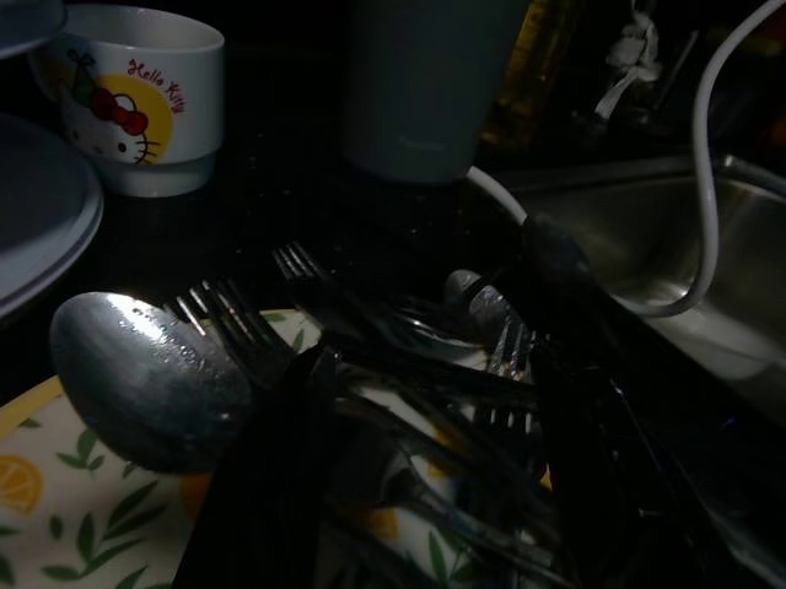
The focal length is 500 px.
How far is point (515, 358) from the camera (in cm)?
19.1
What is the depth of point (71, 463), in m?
0.132
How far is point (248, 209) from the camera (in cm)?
27.8
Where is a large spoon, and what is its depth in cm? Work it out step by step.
Position in the image: (149, 376)
Edges: (105, 443), (177, 319)
Apparent size = √((177 − 105)² + (443 − 319)²) = 143 px
Real size ≈ 3.8 cm
Distance from the camera = focal length × real size ÷ apparent size = 500 × 3.8 ÷ 143 = 13.3 cm
